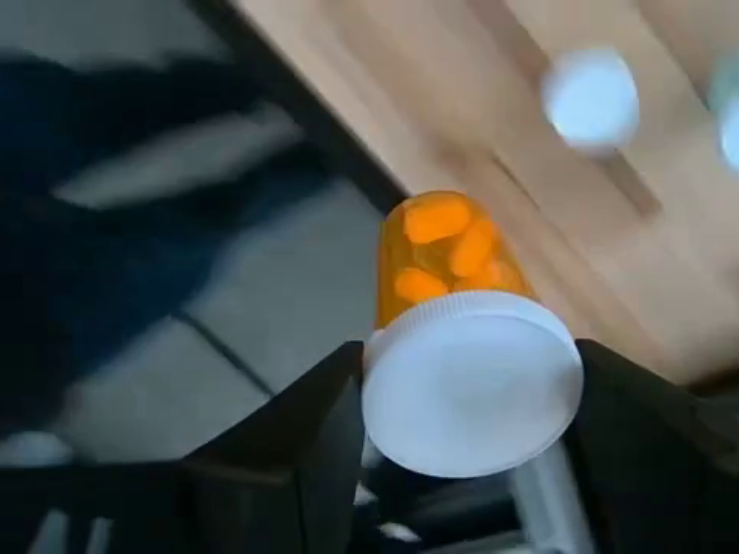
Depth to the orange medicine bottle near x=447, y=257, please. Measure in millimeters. 118 millimeters.
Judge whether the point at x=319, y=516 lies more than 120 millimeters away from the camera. No.
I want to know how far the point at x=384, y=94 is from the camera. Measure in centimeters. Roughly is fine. 24 centimeters.
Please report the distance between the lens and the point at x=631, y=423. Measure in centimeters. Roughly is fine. 7 centimeters.
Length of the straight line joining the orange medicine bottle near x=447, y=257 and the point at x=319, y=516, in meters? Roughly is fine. 0.06 meters.
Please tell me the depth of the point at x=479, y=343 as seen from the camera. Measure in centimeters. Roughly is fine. 9 centimeters.
